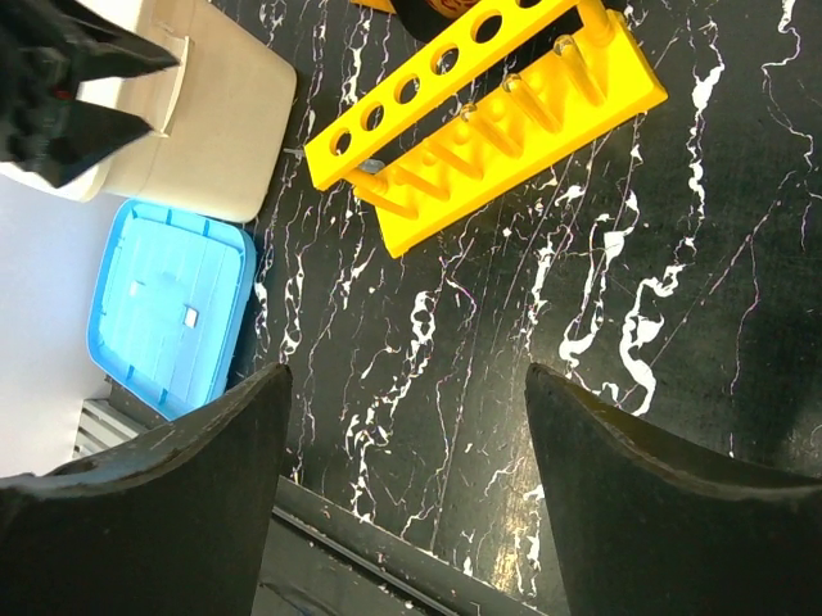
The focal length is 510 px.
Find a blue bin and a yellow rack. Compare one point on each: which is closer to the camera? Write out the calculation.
Blue bin: pixel (175, 281), depth ≈ 63.2 cm
Yellow rack: pixel (595, 82), depth ≈ 31.6 cm
Compare the depths: 31.6 < 63.2
Closer to the camera: yellow rack
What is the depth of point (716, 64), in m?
0.312
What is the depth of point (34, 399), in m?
0.712
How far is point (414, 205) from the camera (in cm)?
41.8
